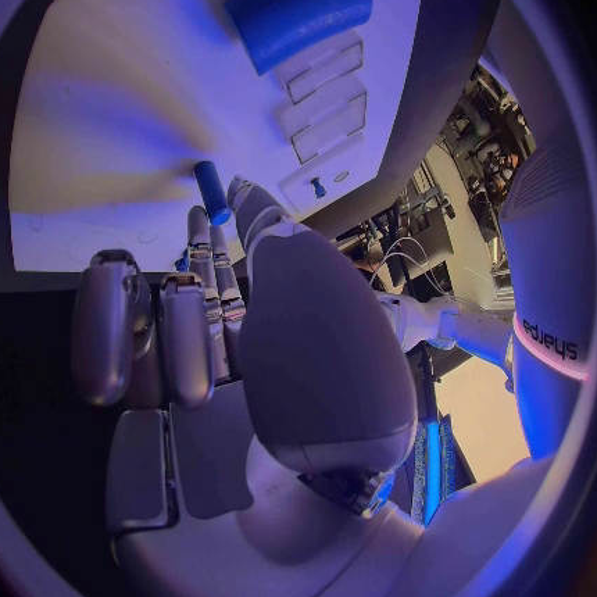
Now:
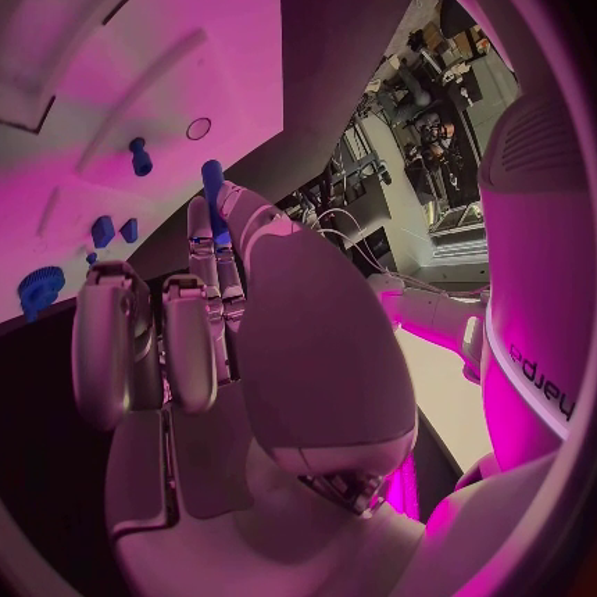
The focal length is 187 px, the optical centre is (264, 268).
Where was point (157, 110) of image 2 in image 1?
[330, 164]
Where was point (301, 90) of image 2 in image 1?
[391, 153]
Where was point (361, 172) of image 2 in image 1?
[425, 205]
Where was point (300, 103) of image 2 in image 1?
[389, 160]
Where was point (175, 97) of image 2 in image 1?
[340, 159]
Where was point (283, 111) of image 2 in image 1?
[379, 165]
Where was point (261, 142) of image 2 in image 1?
[361, 183]
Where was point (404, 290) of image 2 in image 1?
[460, 311]
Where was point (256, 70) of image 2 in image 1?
[373, 146]
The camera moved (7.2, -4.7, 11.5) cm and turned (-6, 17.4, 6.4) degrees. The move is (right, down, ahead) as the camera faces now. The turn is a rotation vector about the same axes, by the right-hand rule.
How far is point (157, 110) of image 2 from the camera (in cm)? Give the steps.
In image 1: (330, 164)
Lens distortion: too large to triangulate
Depth by eye ≈ 9.0 cm
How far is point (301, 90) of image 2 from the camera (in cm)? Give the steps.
In image 1: (391, 153)
Lens distortion: too large to triangulate
Depth by eye ≈ 16.4 cm
